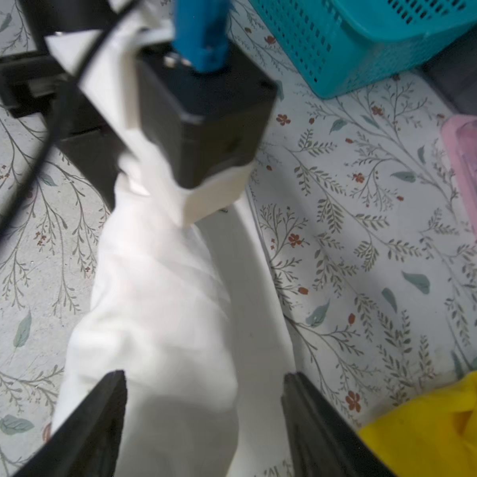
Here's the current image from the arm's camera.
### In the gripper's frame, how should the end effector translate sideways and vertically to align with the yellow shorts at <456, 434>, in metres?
right: 0.204; down: 0.148

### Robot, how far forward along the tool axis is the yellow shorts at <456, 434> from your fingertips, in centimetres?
6.7

